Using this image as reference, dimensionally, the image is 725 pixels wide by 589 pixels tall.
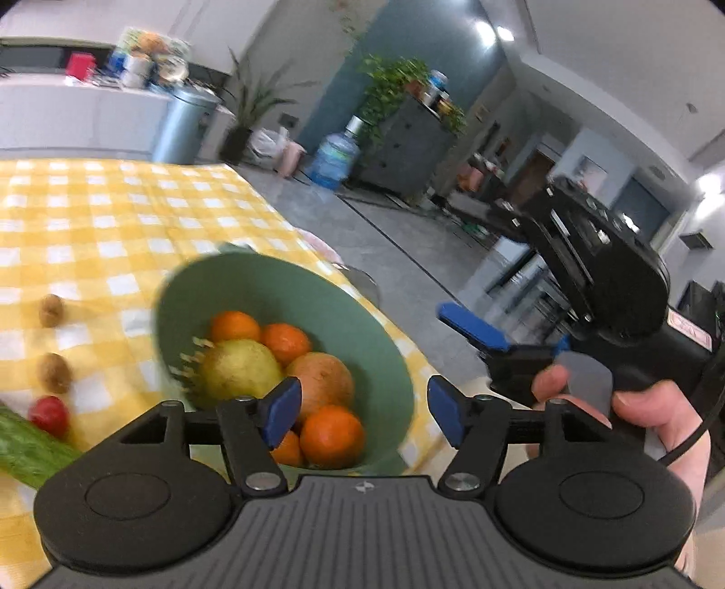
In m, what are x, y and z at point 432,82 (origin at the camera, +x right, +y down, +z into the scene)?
(0.627, -2.047, 2.624)

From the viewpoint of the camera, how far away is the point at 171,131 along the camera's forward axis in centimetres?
120.3

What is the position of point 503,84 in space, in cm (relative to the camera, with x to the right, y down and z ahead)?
(184.6, -289.0, 354.1)

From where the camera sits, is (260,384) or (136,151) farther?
(136,151)

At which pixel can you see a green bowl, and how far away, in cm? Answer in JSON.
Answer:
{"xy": [363, 326], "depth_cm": 30.5}

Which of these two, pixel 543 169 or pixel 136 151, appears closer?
pixel 136 151

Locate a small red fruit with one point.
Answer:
(48, 415)

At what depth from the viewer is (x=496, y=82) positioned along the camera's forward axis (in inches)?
134.38

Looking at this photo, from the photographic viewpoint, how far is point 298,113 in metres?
2.15

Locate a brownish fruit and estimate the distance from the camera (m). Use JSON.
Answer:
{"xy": [324, 378], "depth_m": 0.234}

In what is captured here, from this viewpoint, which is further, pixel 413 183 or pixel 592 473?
pixel 413 183

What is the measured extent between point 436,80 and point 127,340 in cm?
332.0

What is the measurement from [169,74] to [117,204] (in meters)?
1.56

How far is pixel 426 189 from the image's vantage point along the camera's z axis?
3.71 metres

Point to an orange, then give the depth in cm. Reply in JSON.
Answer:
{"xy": [332, 435], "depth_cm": 20.1}

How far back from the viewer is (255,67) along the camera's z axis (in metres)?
1.64

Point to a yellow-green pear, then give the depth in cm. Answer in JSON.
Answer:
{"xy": [238, 369], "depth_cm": 19.6}

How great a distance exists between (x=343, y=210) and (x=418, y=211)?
1.72 metres

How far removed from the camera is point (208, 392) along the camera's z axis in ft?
0.63

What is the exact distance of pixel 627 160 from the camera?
2.99 m

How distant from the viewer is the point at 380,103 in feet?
7.80

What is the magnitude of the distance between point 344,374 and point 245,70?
6.959 feet

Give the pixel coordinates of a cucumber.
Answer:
(27,449)
